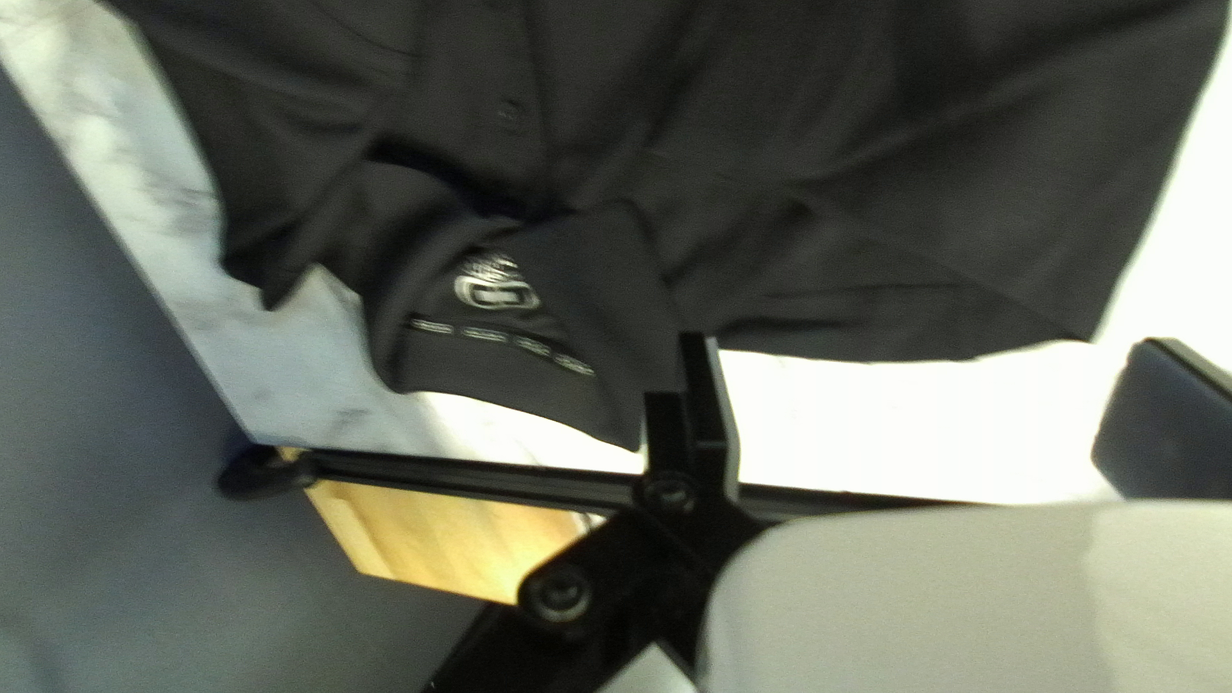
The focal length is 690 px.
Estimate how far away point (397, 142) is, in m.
0.321
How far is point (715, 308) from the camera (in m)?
0.287
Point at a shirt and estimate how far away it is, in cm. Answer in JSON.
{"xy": [836, 179], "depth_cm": 24.5}
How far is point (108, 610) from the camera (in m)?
0.502
